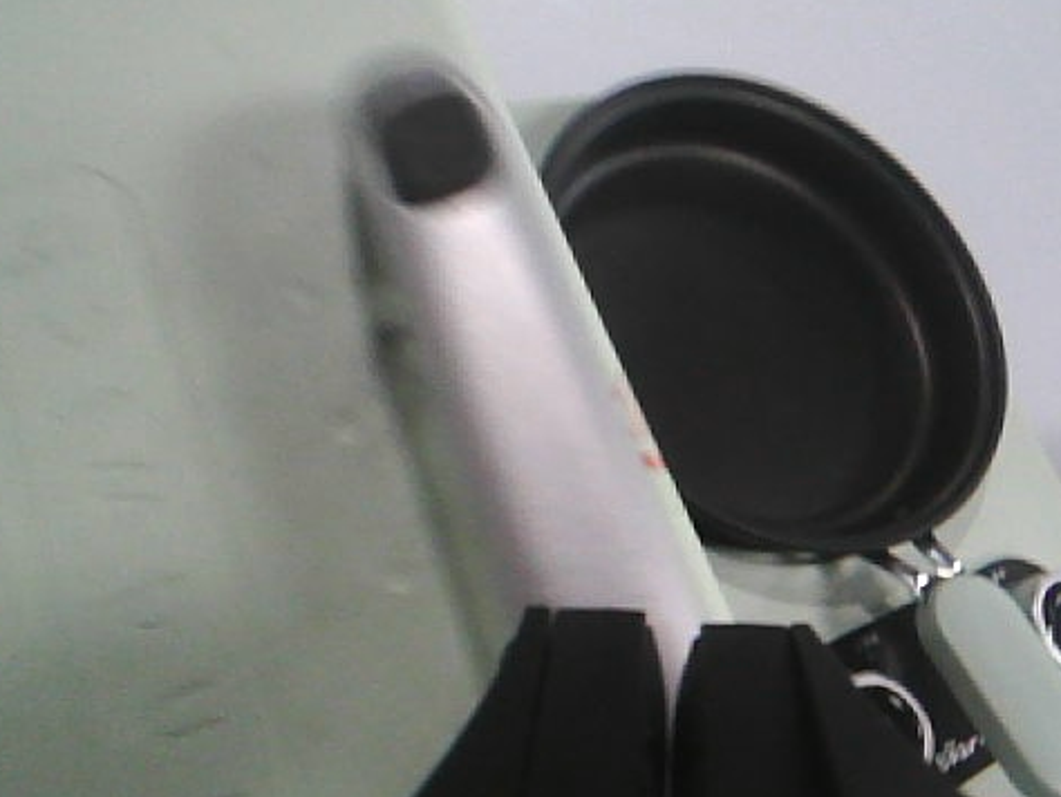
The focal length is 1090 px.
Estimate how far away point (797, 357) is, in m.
0.348
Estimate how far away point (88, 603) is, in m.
0.180
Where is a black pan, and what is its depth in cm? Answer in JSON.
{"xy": [795, 303], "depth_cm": 35.7}
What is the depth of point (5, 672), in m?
0.173
